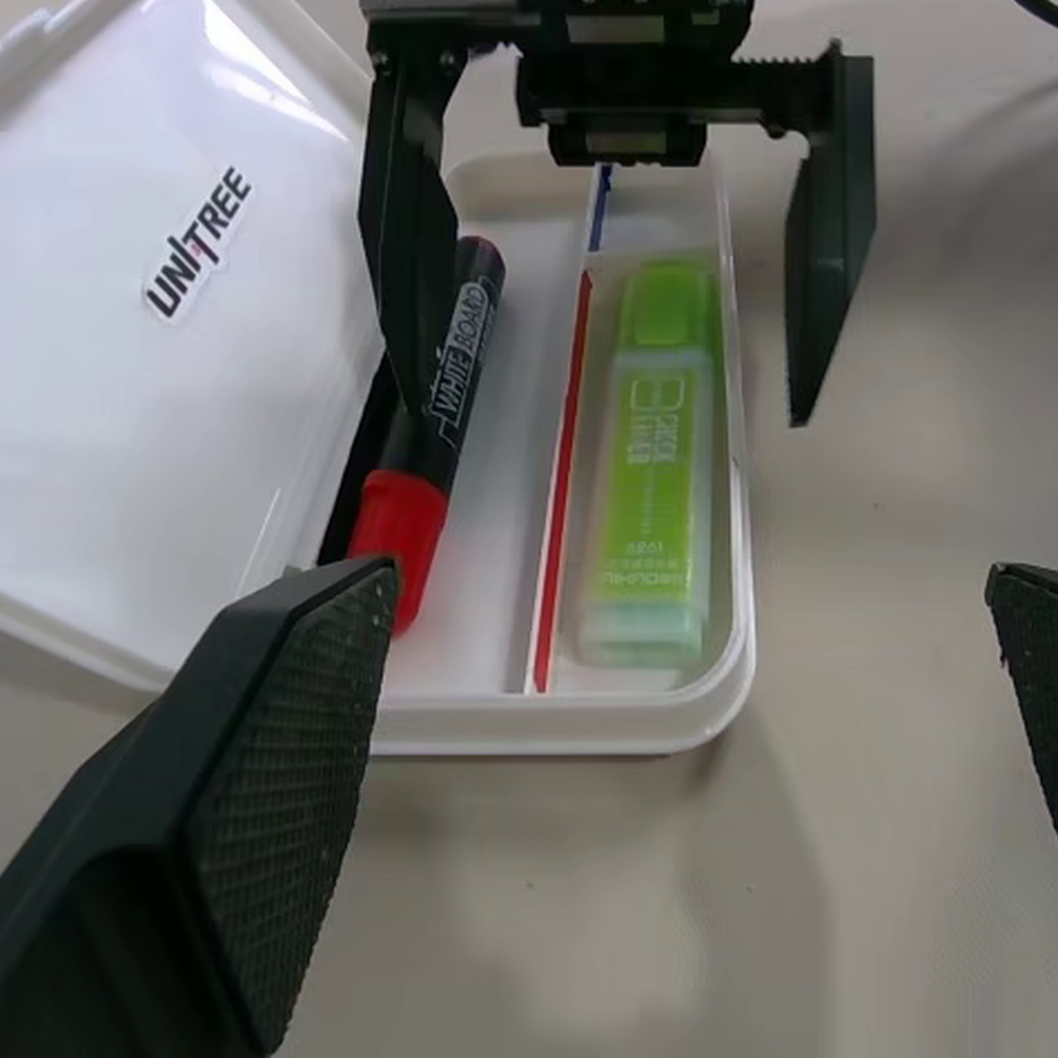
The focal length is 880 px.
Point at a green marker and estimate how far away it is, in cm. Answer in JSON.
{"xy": [647, 573], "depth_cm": 17.1}
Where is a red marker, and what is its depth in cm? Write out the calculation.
Pixel: (408, 488)
Edge pixels: (393, 425), (462, 442)
Size in pixels = sqrt((462 - 393)^2 + (442 - 425)^2) = 71 px
Actual size ≈ 1.6 cm
Depth = focal length * actual size / size in pixels = 880 * 1.6 / 71 = 19.8 cm
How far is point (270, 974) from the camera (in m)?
0.07
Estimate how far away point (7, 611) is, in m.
0.14
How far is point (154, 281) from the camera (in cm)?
18.1
